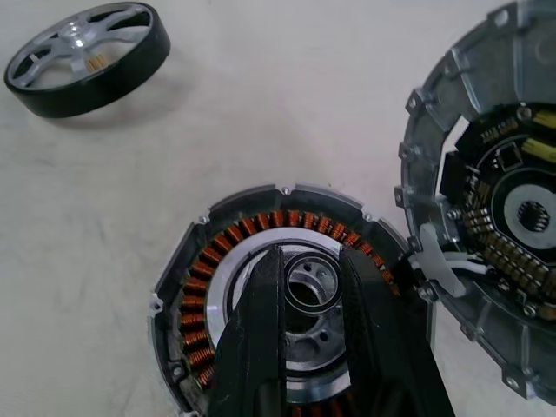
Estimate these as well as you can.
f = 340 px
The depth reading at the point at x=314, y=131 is nineteen centimetres.
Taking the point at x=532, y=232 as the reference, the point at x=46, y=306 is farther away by four centimetres.
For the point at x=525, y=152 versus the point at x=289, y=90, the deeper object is the point at x=289, y=90.
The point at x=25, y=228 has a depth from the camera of fourteen centimetres.
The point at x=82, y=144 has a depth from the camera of seventeen centimetres.
